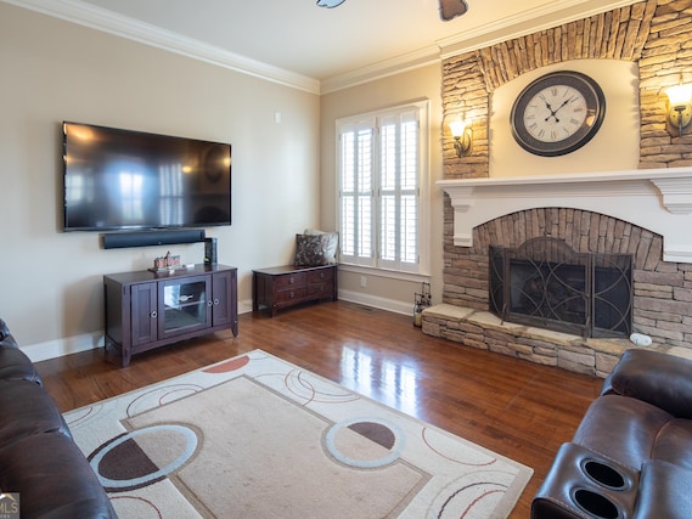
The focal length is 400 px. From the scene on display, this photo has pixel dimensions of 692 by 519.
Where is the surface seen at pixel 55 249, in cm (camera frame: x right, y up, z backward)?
(-250, 8, -330)

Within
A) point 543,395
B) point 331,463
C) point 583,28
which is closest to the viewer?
point 331,463

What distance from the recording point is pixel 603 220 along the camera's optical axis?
3372 mm

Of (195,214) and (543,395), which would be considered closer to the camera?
(543,395)

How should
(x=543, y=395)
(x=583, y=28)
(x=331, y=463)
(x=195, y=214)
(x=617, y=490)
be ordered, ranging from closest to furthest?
1. (x=617, y=490)
2. (x=331, y=463)
3. (x=543, y=395)
4. (x=583, y=28)
5. (x=195, y=214)

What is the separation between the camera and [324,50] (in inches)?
174

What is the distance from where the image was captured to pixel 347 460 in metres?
2.05

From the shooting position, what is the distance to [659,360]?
1.76 m

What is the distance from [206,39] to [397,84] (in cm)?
218

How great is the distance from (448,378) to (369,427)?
97 centimetres

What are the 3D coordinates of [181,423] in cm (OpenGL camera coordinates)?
(-99, -99, -235)

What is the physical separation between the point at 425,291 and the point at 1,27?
4.51 m

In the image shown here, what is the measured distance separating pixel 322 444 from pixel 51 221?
2936mm

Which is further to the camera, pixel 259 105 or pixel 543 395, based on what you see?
pixel 259 105

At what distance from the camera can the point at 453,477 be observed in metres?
1.94

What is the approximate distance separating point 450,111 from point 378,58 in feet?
3.85

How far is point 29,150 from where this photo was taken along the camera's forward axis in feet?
10.2

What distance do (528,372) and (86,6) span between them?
478 centimetres

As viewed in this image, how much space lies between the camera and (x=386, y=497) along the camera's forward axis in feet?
5.90

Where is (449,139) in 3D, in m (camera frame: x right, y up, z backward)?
(1.11, 1.29, -4.28)

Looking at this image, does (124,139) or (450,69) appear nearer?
(124,139)

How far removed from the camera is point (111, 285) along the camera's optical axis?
132 inches

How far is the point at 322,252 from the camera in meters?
5.31
